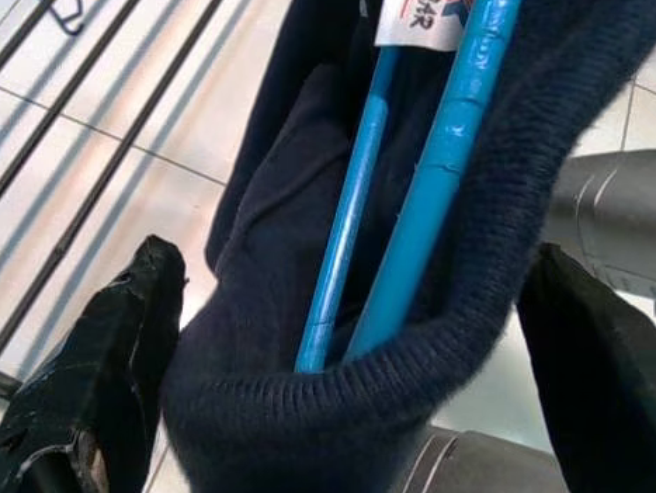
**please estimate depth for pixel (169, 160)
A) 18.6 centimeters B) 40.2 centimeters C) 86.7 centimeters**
C

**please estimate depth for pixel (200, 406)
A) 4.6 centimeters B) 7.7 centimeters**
B

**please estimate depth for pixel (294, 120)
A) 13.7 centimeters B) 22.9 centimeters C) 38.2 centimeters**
A

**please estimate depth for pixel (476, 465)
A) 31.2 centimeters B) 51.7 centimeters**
A

